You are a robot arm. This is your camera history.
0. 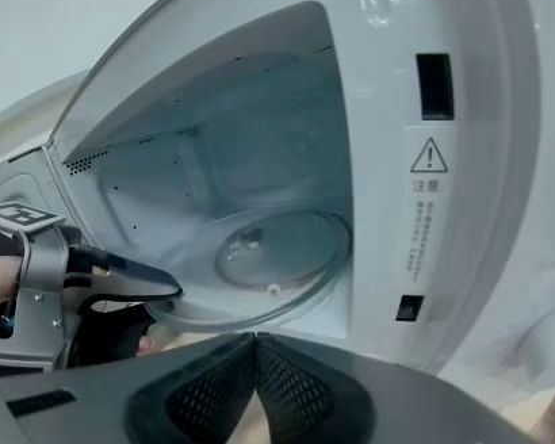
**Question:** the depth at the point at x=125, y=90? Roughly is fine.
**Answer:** 9 cm.

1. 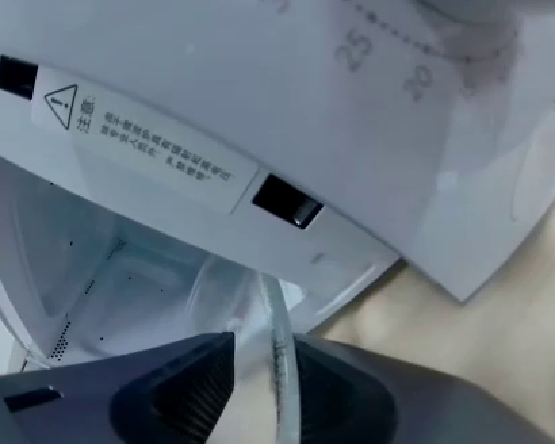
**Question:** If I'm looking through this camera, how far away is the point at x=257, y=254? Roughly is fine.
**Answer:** 8 cm.

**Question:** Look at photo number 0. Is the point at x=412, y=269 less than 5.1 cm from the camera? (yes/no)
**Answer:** No.

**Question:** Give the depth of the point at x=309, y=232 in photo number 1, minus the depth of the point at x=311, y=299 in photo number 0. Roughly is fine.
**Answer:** -8 cm.

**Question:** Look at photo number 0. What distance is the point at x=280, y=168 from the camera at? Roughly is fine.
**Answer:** 36 cm.

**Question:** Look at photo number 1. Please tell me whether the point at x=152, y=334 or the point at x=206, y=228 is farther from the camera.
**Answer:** The point at x=152, y=334.

